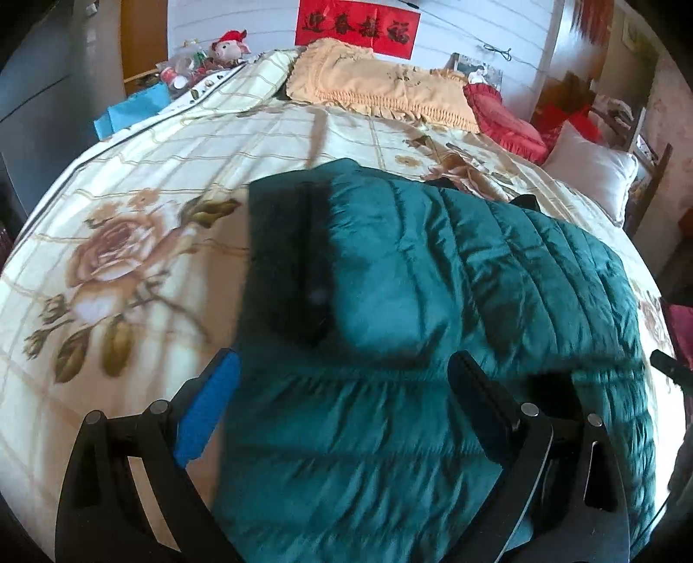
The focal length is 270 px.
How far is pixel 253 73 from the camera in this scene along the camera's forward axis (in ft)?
2.06

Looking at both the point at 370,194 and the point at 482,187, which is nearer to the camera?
the point at 370,194

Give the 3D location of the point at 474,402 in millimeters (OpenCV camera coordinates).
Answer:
(47, 43, 81)

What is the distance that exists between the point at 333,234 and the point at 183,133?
1.702ft

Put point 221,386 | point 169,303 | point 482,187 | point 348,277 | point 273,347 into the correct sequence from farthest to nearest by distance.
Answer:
point 482,187 → point 169,303 → point 273,347 → point 348,277 → point 221,386

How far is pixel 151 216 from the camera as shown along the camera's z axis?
252mm

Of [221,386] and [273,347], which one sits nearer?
[221,386]

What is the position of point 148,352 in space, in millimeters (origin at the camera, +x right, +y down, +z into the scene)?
(-147, 52, 158)

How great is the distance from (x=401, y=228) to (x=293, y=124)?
43.2 cm

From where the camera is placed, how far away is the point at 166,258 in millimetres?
216

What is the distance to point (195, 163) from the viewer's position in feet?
1.09

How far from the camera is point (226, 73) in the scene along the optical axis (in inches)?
24.53

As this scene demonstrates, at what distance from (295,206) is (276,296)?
0.233 feet

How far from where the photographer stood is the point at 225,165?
0.33 meters

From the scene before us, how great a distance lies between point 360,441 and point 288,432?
37mm

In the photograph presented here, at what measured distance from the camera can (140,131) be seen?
0.38m

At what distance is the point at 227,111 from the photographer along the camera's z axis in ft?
1.73

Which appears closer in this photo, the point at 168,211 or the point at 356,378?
the point at 356,378

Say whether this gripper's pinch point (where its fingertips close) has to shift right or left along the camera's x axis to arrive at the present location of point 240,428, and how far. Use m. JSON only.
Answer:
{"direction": "left", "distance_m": 0.054}

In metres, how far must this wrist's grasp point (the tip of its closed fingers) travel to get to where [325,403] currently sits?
0.03

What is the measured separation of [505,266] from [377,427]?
0.13 m

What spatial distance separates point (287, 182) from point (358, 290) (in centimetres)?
13.2

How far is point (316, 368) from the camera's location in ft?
0.46

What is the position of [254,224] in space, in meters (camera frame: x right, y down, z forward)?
(-0.070, -0.047, 0.201)

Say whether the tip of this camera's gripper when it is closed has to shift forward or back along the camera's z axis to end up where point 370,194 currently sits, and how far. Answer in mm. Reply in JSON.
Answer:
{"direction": "forward", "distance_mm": 23}

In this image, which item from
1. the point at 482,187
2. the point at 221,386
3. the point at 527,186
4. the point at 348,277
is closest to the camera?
the point at 221,386

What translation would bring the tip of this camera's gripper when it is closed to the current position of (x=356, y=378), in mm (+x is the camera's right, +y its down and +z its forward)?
(8, 18, 9)
